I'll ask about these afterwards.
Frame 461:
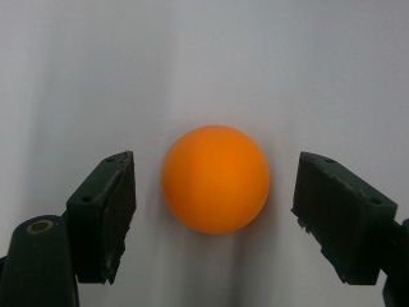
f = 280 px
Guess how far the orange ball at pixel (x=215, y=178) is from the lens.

8.9 centimetres

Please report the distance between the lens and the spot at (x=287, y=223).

12.4 centimetres

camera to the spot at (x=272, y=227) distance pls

12.4 centimetres

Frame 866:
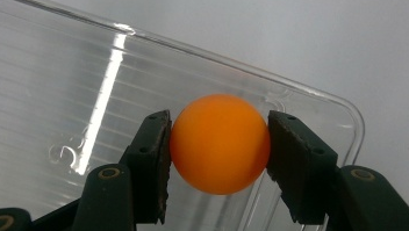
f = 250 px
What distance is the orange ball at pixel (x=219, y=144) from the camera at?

7.4 centimetres

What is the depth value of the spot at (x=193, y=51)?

15.8 centimetres

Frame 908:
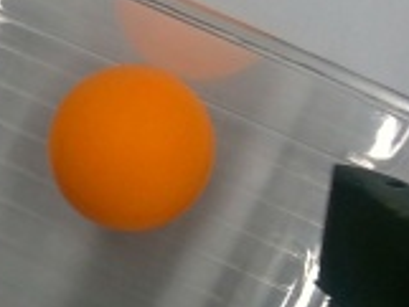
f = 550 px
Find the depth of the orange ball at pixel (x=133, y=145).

12.2 centimetres

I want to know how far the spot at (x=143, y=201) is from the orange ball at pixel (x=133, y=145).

1.3 centimetres

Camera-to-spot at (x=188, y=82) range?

16.3 centimetres

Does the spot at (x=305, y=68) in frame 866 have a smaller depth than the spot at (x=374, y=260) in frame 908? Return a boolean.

False

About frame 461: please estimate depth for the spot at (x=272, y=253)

12.3 centimetres

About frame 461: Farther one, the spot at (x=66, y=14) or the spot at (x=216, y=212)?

The spot at (x=66, y=14)

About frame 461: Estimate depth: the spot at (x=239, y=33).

13.6 centimetres

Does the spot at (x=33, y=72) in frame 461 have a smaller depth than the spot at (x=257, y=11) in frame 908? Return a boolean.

True

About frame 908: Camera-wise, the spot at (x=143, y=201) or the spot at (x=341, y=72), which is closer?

The spot at (x=143, y=201)

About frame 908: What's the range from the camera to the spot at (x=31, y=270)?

16.0 centimetres

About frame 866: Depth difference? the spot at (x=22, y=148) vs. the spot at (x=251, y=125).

8.6 centimetres

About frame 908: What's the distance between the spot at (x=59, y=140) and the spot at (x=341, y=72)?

8.7 centimetres

